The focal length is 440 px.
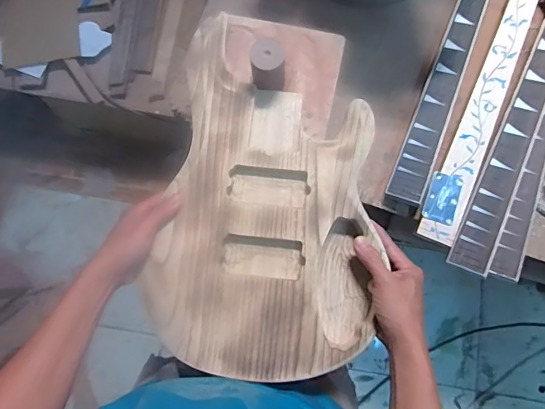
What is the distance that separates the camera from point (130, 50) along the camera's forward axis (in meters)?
1.176

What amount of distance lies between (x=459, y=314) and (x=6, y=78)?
146.4 centimetres

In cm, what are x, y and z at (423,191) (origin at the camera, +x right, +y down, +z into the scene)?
(24.5, -2.2, 71.4)

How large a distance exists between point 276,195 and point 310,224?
0.064 m

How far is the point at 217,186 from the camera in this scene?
0.588 metres

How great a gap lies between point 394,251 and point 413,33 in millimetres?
446

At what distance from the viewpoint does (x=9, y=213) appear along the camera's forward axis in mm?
1458

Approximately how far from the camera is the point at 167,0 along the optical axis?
3.986 feet

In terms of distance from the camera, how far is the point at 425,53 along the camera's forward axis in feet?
2.564

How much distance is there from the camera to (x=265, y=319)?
56.0cm

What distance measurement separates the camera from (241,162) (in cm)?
59.5

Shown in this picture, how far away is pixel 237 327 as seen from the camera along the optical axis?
0.559 meters

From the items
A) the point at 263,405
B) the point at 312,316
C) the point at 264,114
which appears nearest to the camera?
the point at 263,405

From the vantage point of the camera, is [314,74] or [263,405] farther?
[314,74]

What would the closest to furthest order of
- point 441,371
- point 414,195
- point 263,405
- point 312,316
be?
point 263,405
point 312,316
point 414,195
point 441,371

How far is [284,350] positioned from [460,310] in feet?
3.367

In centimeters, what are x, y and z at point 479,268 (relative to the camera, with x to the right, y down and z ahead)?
(31.6, 9.6, 67.9)

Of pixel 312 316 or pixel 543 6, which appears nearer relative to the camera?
pixel 312 316

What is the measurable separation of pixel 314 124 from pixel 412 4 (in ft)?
1.193

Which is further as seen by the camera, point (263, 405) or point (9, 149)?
point (9, 149)

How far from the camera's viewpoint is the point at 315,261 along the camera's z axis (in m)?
0.570

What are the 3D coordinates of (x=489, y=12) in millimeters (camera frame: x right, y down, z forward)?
(396, -351, 776)

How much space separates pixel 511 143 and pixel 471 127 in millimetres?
66
